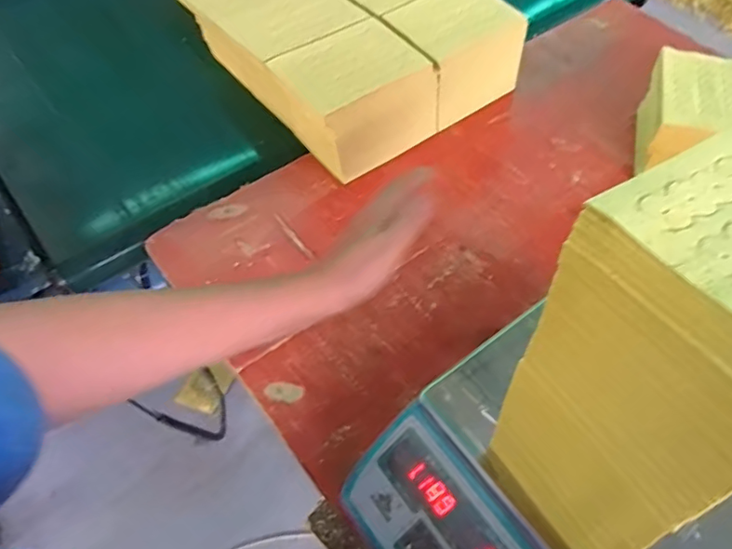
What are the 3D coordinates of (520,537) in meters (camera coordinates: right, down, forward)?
(0.116, 0.196, 0.378)

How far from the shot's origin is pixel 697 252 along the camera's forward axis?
198 mm

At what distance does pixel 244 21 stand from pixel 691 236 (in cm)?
69.5

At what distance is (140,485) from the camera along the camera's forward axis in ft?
4.41

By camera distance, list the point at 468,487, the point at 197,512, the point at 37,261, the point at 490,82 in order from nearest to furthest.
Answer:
the point at 468,487 → the point at 37,261 → the point at 490,82 → the point at 197,512

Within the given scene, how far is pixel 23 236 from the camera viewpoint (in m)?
0.66

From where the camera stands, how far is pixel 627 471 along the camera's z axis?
0.865ft

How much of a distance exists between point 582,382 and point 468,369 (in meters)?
0.28

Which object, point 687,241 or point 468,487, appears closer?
point 687,241

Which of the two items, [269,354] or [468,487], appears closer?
[468,487]

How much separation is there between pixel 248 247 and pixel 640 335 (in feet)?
1.68

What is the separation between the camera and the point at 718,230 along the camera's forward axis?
206 millimetres

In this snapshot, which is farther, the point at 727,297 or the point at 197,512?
the point at 197,512

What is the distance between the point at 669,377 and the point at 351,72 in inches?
21.07

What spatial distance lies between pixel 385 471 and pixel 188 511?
1059 millimetres

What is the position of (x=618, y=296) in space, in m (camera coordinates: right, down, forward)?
(0.110, 0.010, 0.218)

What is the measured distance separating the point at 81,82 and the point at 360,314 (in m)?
0.66

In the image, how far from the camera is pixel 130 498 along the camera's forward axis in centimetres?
133.1

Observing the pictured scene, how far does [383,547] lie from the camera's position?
419 millimetres

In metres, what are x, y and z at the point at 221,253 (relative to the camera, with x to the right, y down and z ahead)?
(-0.164, -0.024, 0.651)

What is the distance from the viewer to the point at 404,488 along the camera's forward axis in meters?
0.42

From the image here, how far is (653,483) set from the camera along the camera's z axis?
24.6 centimetres

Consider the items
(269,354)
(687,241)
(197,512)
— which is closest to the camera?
(687,241)
